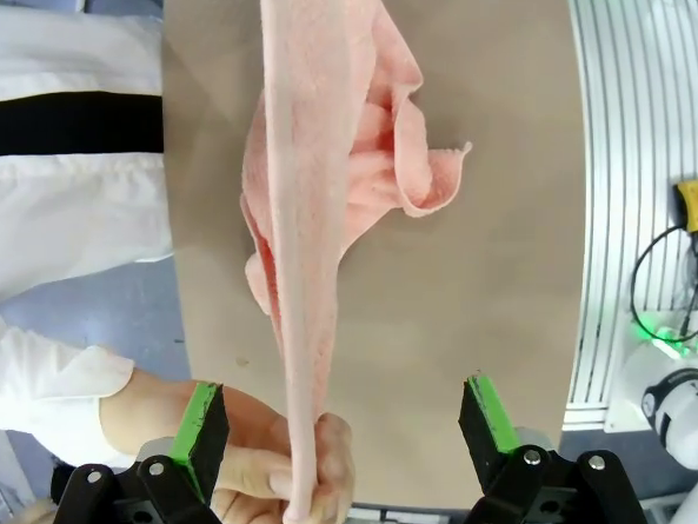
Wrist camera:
the surface at (454, 176) vs the surface at (210, 273) nearer camera	The surface at (454, 176).
the surface at (95, 2) observed depth	151.8 centimeters.
estimated depth of the surface at (500, 186)	51.3 centimeters.
farther item, the surface at (6, 238) vs the surface at (112, 244)	The surface at (112, 244).
measured depth of the surface at (424, 476)	61.8 centimeters.
